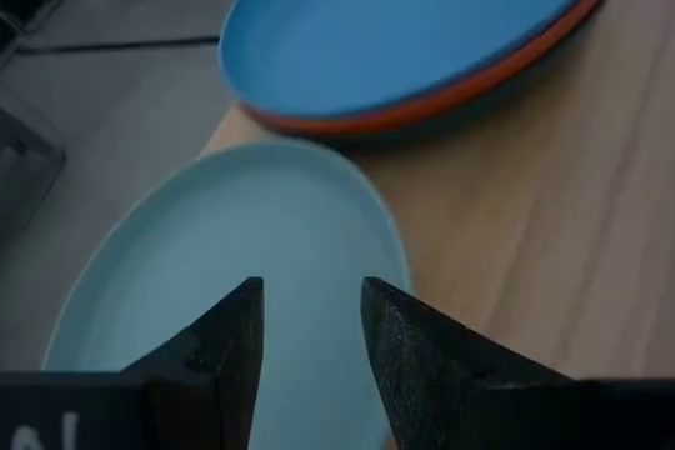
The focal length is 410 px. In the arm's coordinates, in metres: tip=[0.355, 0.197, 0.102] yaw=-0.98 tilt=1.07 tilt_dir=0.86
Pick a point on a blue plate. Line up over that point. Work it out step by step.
Blue plate: at (281, 195)
Going straight down, the gripper lands at: (402, 390)
Error right in the image: about -0.039 m
Error up in the image: about 0.096 m
Image right, in the arm's axes = (cos(yaw), sin(yaw)) = (cos(-0.98), sin(-0.98)) = (0.557, -0.830)
Image up, in the arm's axes = (-sin(yaw), cos(yaw)) = (0.830, 0.557)
Move = error right * image right + error up * image up = -0.039 * (0.557, -0.830) + 0.096 * (0.830, 0.557) = (0.058, 0.086) m
New position = tip + move = (0.355, 0.197) + (0.058, 0.086) = (0.413, 0.283) m
Length of the move = sqrt(0.058^2 + 0.086^2) = 0.104 m
Lined up before moving (within 0.02 m)? 0.104 >= 0.02, so no
